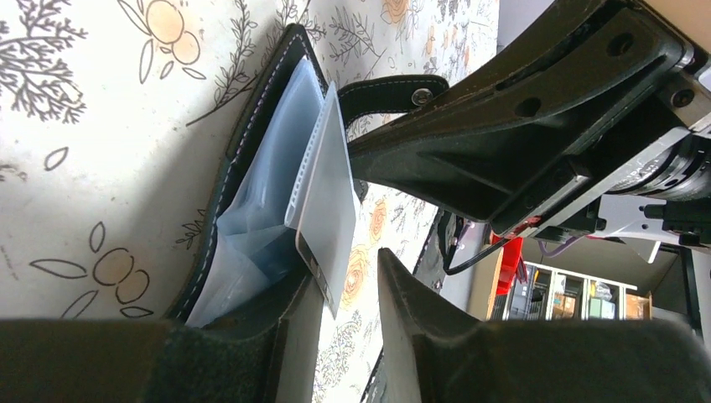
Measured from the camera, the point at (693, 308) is 364 centimetres away.
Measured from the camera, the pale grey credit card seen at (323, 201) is 12 centimetres away.
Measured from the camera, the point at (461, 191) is 18 centimetres away.
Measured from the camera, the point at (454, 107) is 15 centimetres away.
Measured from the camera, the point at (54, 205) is 7 centimetres away.
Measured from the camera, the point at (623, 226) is 36 centimetres away.
